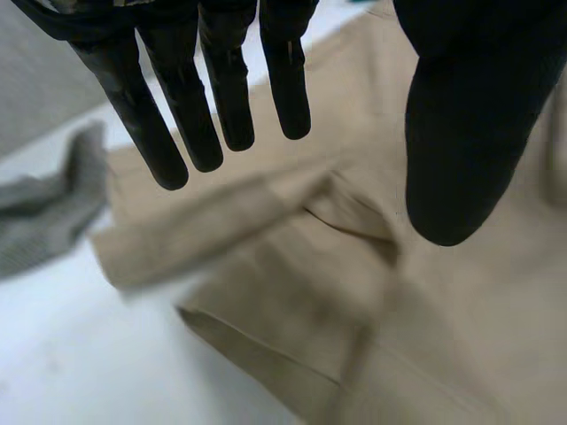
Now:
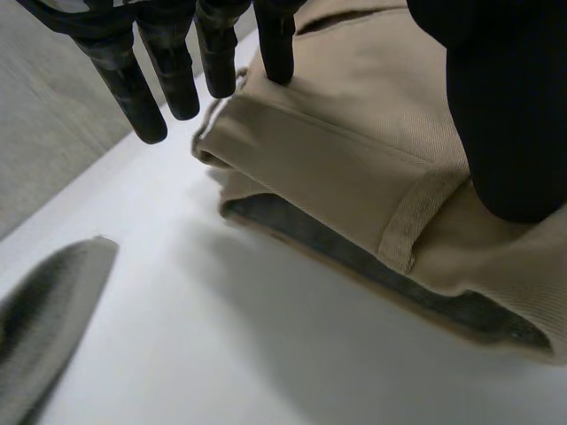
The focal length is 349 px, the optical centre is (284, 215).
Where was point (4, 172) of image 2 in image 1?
[45, 91]
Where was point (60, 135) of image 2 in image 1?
[91, 73]
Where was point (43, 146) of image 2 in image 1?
[77, 78]
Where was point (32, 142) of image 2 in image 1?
[69, 73]
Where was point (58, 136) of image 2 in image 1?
[89, 73]
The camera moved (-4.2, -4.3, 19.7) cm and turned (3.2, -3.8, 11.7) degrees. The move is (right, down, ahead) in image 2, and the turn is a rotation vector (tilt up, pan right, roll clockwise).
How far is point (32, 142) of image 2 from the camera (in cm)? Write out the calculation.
In image 1: (69, 73)
Lens distortion: small
Corrected for the turn = (69, 73) rotated by (-3.2, 3.8, -11.7) degrees = (82, 141)
Parallax in x = 82 - 32 = 50 px
Pixels from centre = 82 - 284 = -202 px
Depth = (focal length * move right - pixels from centre * move ahead) / parallax = (349 * (-4.2) - (-202) * 19.7) / 50 = (-1465.8 - (-3979.4)) / 50 = 2513.6 / 50 = 50.3 cm
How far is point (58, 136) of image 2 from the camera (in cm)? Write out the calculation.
In image 1: (89, 73)
Lens distortion: small
Corrected for the turn = (89, 73) rotated by (-3.2, 3.8, -11.7) degrees = (100, 137)
Parallax in x = 100 - 58 = 42 px
Pixels from centre = 100 - 284 = -184 px
Depth = (focal length * move right - pixels from centre * move ahead) / parallax = (349 * (-4.2) - (-184) * 19.7) / 42 = (-1465.8 - (-3624.8)) / 42 = 2159 / 42 = 51.4 cm
